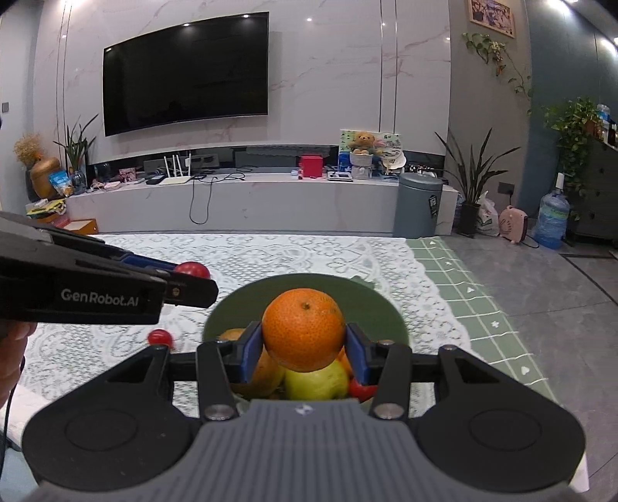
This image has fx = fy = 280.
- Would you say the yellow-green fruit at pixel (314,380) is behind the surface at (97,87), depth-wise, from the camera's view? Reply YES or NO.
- NO
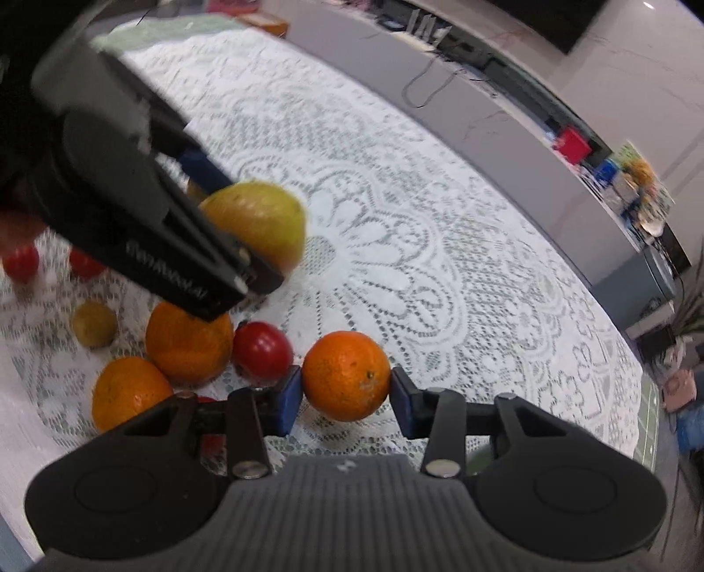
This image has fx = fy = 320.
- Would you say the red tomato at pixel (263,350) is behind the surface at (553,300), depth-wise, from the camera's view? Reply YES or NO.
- NO
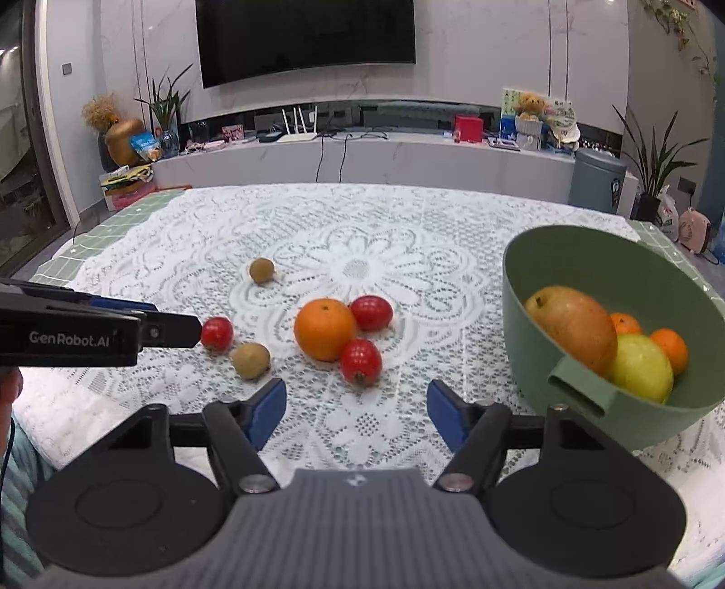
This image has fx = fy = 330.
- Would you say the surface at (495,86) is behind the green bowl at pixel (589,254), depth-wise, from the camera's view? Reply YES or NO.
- YES
